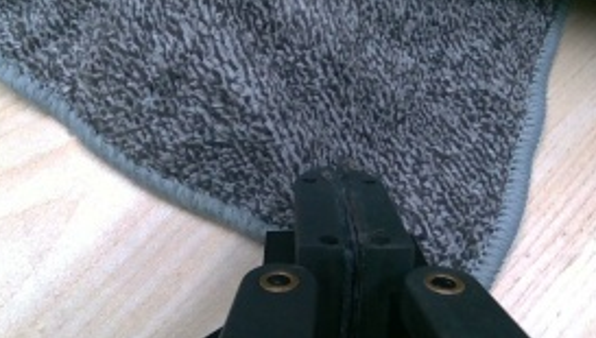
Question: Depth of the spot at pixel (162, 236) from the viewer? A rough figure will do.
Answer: 11 centimeters or so.

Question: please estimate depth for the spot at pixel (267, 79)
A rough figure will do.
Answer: I'd estimate 11 centimeters.

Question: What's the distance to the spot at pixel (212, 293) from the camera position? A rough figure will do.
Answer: The depth is 11 centimeters.

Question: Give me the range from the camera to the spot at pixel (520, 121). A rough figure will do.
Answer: Roughly 11 centimeters.

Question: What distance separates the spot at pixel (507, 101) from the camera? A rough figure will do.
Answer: 11 centimeters or so.

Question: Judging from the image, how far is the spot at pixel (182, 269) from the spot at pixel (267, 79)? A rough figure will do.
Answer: Somewhere around 5 centimeters.

